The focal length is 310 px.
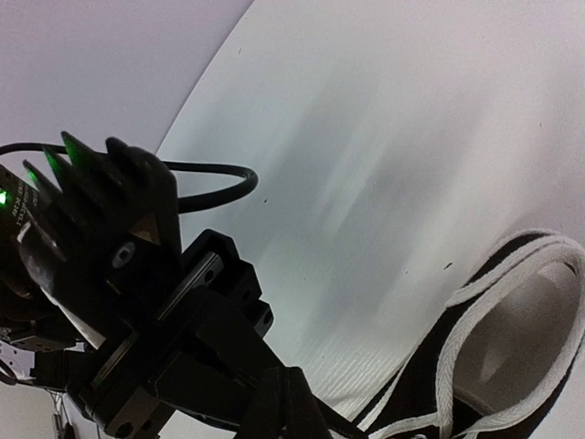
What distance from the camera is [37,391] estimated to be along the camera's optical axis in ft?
1.899

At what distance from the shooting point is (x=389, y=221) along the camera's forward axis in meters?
0.218

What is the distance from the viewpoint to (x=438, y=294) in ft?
0.589

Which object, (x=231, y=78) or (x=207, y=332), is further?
(x=231, y=78)

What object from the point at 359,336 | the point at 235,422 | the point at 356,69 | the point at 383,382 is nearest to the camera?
the point at 235,422

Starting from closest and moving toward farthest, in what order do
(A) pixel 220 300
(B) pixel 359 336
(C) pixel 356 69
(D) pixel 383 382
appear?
(A) pixel 220 300, (D) pixel 383 382, (B) pixel 359 336, (C) pixel 356 69

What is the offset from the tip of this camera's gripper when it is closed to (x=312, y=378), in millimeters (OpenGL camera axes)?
(20, -68, -125)

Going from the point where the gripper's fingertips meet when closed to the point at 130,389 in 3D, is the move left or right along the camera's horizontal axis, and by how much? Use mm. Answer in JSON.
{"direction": "left", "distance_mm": 54}

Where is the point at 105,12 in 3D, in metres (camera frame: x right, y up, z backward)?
(-0.297, 0.342, -0.380)

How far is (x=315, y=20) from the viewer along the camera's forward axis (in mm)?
356

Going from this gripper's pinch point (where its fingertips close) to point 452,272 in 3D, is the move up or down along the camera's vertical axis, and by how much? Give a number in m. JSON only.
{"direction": "up", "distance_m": 0.019}

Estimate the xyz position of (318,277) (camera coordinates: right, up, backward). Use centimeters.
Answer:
(2.6, -4.5, -24.3)

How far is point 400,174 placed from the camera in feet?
0.729

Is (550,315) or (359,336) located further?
(359,336)

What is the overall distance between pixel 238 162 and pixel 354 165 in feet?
0.516

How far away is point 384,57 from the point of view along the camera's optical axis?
26.4cm

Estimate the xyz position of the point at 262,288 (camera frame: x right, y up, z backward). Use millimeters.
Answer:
(-21, -62, -278)

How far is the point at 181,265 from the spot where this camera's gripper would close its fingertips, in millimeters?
66

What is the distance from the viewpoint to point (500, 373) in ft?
0.449

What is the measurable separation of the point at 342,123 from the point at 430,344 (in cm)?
20.8

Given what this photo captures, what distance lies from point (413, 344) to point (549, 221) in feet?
0.381

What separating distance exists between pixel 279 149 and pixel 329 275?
0.486ft

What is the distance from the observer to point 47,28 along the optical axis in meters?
0.331

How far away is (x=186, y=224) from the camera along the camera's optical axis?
39.9 cm

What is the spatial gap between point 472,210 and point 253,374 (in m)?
0.165

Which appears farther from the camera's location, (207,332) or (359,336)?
(359,336)

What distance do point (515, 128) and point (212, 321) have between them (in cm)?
21.8
